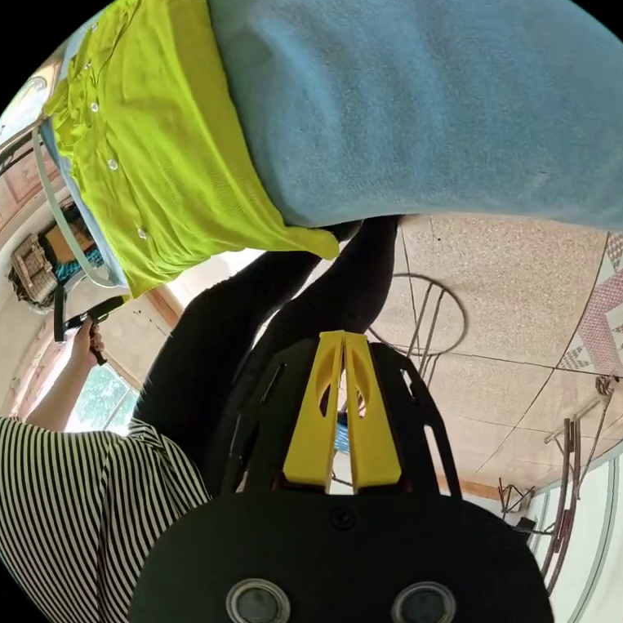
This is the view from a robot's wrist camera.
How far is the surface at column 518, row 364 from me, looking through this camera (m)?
0.612
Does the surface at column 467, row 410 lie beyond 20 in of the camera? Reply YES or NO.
YES
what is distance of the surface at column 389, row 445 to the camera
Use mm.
60
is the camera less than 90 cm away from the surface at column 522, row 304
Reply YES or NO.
YES
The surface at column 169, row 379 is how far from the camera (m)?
0.295
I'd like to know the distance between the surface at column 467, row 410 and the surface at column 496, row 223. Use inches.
36.2
